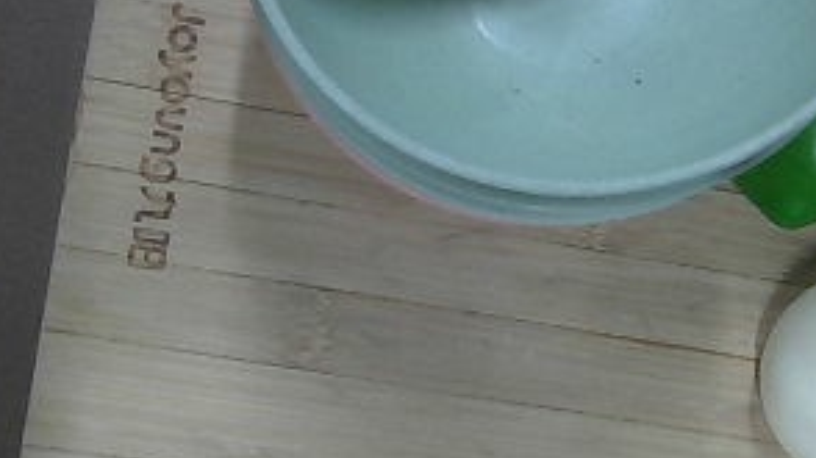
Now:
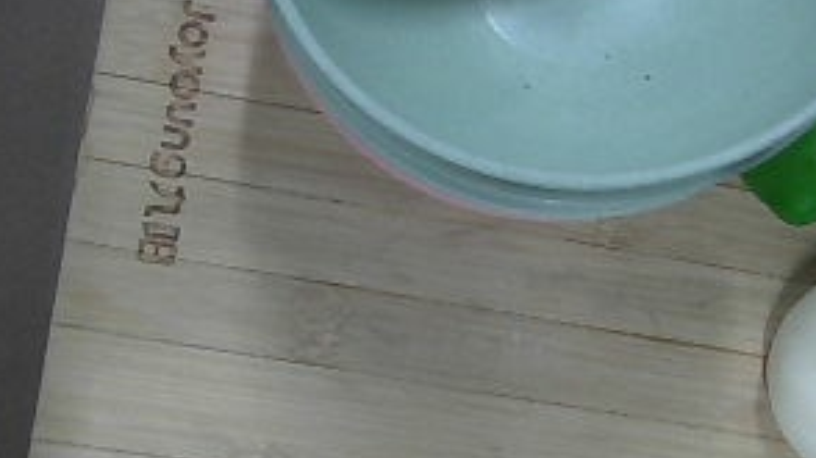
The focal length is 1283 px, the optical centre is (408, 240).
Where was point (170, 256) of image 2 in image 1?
[161, 261]
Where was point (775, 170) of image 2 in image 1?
[767, 173]
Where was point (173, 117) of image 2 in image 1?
[163, 122]
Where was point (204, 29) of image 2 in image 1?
[193, 33]
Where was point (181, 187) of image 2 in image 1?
[172, 192]
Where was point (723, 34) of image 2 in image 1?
[712, 38]
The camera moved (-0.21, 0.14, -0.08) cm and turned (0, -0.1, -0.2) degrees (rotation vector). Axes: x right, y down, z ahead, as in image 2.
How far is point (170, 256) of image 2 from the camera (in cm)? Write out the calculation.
Match in image 1: (161, 261)
Lens distortion: small
Without the rotation = (161, 261) rotated by (0, 0.1, 0.2) degrees = (163, 260)
Disparity in x = 163 - 170 = -7 px, too small to triangulate
Depth by eye ≈ 34.1 cm
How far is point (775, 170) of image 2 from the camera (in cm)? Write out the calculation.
Match in image 1: (767, 173)
Lens distortion: small
Without the rotation = (767, 173) rotated by (0, 0.1, 0.2) degrees = (770, 174)
Disparity in x = 770 - 775 = -5 px, too small to triangulate
Depth by eye ≈ 32.4 cm
